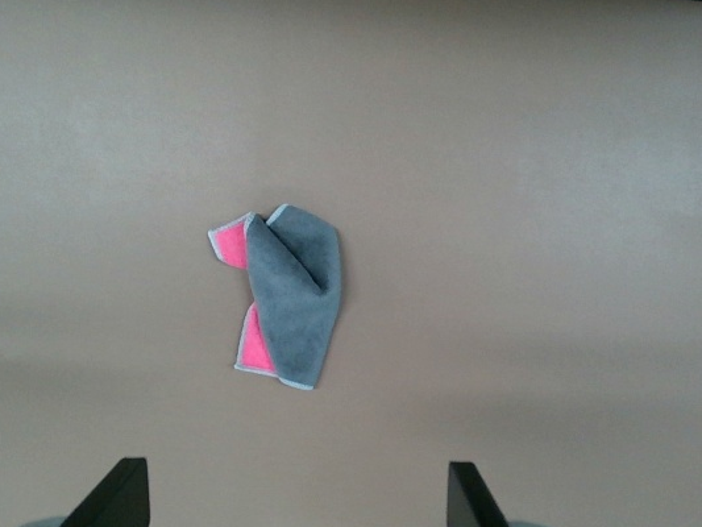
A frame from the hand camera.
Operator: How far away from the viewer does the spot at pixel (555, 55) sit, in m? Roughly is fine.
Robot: 0.56 meters
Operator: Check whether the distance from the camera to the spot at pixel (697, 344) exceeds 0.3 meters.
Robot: yep
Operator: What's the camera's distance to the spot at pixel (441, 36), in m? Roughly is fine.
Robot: 0.56 meters
